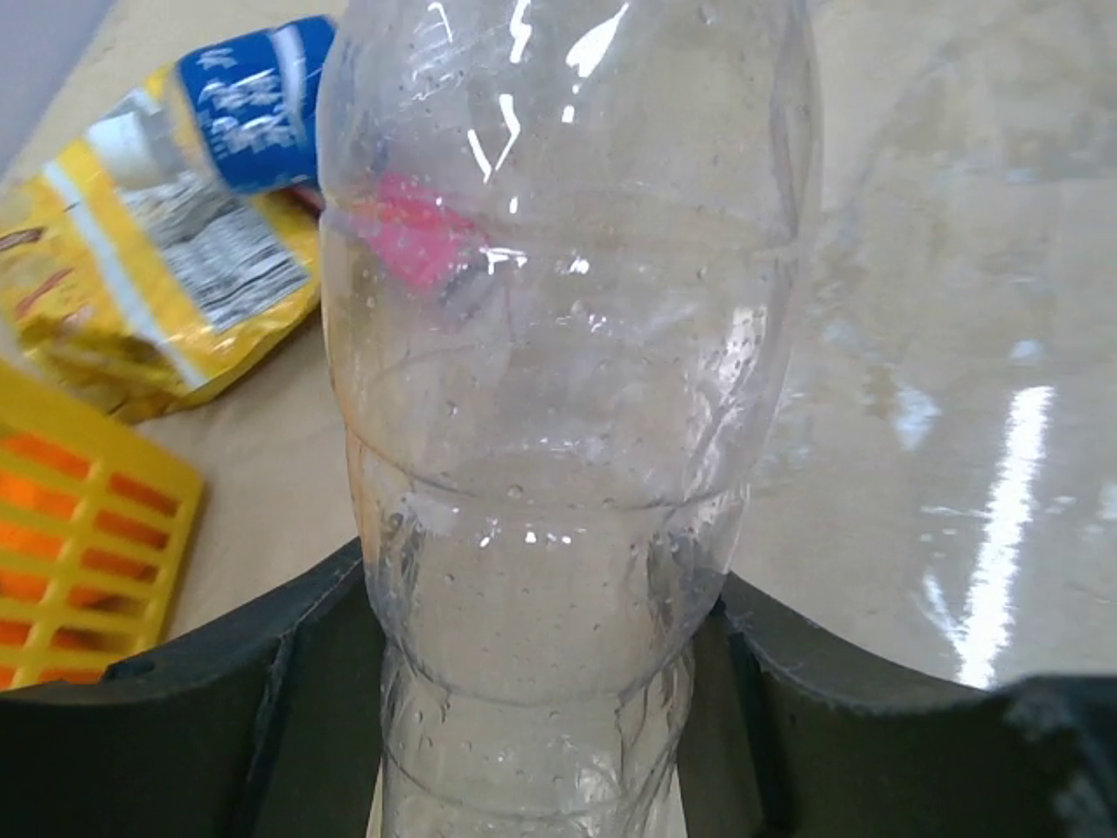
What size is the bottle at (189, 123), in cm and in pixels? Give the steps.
Actual span ≈ 10.1 cm
Edge pixels: (90, 143), (316, 98)
Span in pixels = √((316 - 90)² + (143 - 98)²) = 230 px
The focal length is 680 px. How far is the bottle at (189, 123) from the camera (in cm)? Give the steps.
Depth = focal length · actual span / span in pixels = 680 · 10.1 / 230 = 29.9 cm
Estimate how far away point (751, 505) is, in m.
0.255
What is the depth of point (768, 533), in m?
0.250
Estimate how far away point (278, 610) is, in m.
0.097
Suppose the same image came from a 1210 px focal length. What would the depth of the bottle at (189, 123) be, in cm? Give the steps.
Depth = focal length · actual span / span in pixels = 1210 · 10.1 / 230 = 53.1 cm
